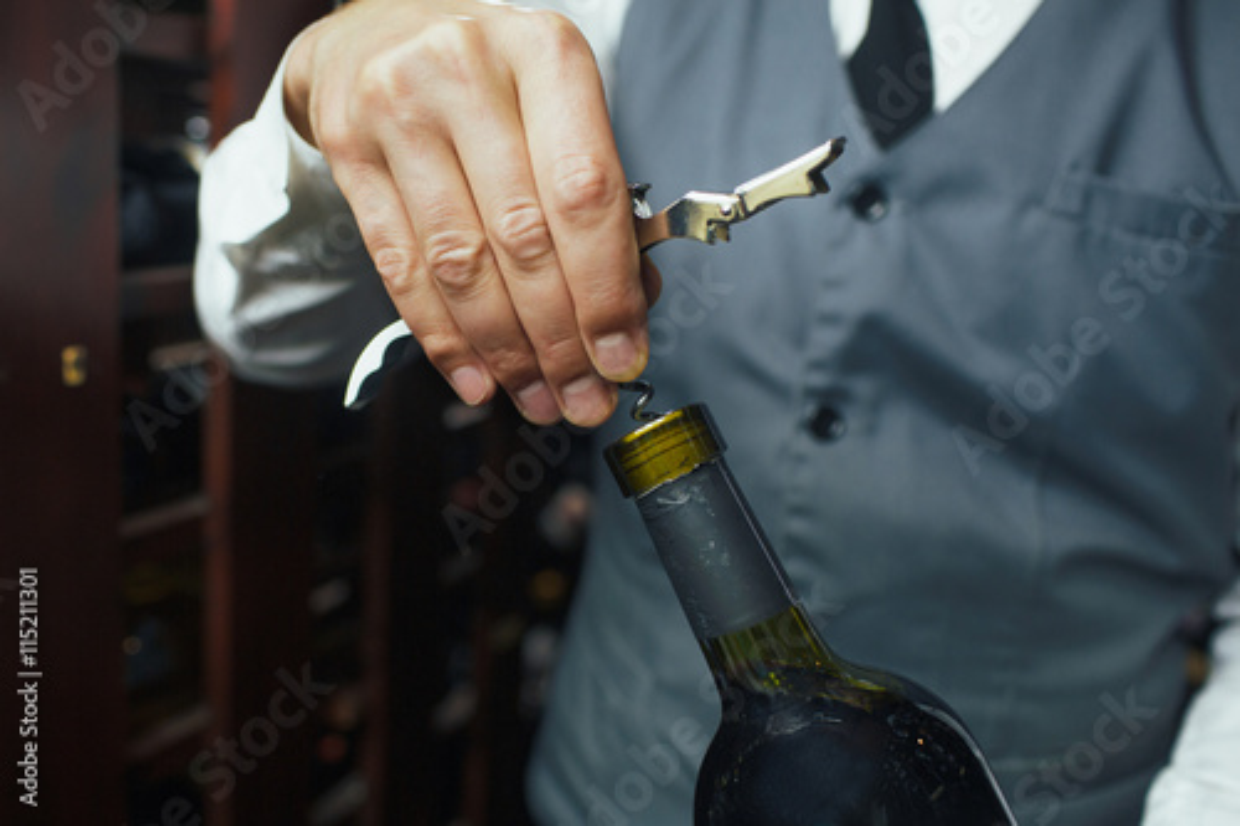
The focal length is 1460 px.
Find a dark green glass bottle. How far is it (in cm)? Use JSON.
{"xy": [789, 668], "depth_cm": 39.8}
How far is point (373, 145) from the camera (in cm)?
38.7
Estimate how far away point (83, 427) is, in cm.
58.5
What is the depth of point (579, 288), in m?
0.358
